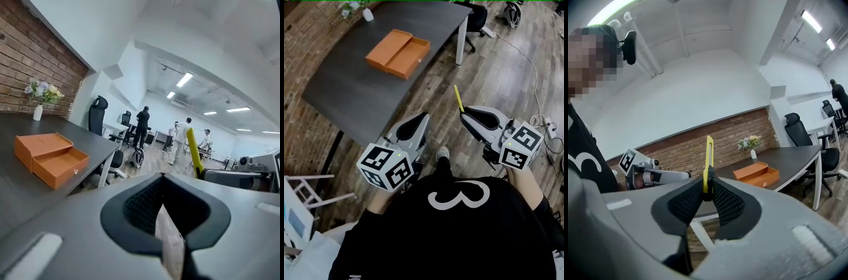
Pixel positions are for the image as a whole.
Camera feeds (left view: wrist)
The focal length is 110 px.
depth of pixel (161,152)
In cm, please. I'd say 449.1 cm.
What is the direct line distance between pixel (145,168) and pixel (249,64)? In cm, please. Roughly 311.4 cm in a straight line.
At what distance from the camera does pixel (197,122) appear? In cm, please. Around 427.7 cm.
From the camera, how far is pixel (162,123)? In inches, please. Estimated at 184.0 in.
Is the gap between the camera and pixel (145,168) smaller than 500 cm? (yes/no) yes
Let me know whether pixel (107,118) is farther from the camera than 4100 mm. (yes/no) no
